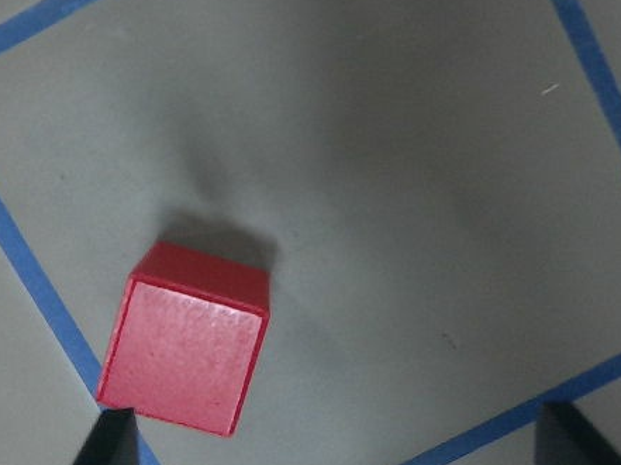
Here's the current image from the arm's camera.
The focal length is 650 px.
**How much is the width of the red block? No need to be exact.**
approx. 0.05 m

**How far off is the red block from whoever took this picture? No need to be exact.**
approx. 0.22 m

